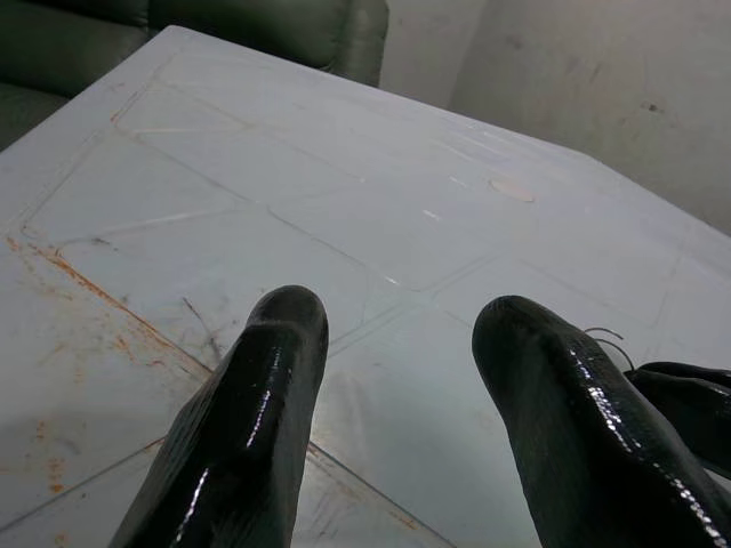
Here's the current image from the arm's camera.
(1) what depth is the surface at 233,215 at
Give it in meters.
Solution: Maybe 0.245 meters.
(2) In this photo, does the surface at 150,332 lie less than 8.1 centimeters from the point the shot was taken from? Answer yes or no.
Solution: No.
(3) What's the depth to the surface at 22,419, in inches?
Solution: It's about 4.7 inches away.
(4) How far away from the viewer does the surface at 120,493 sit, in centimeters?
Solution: Approximately 11.1 centimeters.
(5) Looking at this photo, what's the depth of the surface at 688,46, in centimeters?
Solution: Looks like 86.8 centimeters.
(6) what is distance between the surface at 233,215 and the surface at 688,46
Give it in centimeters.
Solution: Best guess: 100.3 centimeters.
